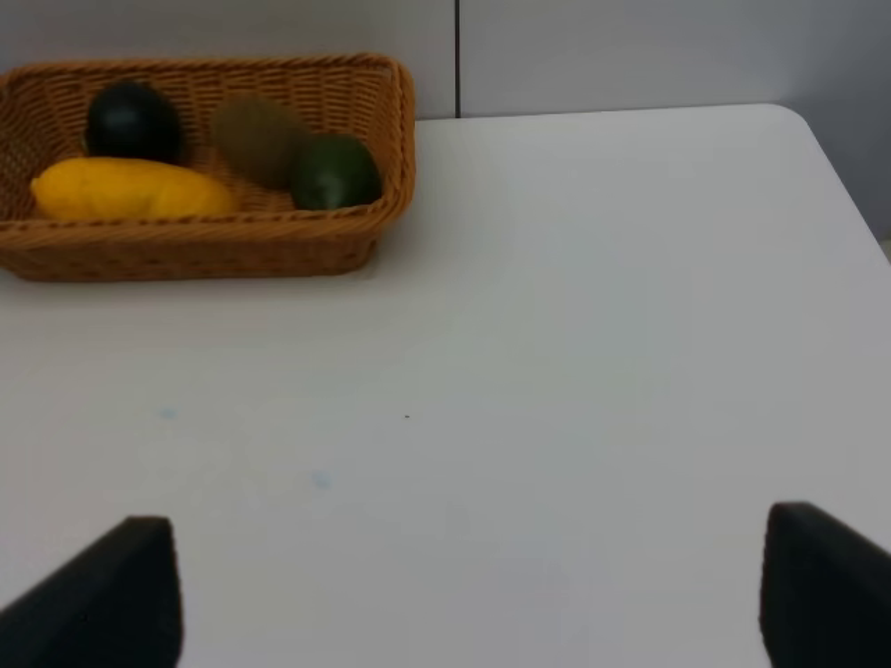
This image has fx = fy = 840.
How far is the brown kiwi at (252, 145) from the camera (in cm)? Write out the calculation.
Actual size ≈ 5.2 cm
Edge pixels: (241, 173), (271, 102)
Apparent size = sqrt((271 - 241)^2 + (173 - 102)^2) = 77 px
Depth = focal length * actual size / apparent size = 840 * 5.2 / 77 = 56.7 cm
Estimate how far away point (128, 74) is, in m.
0.598
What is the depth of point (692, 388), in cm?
44.4
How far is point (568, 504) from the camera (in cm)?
39.7
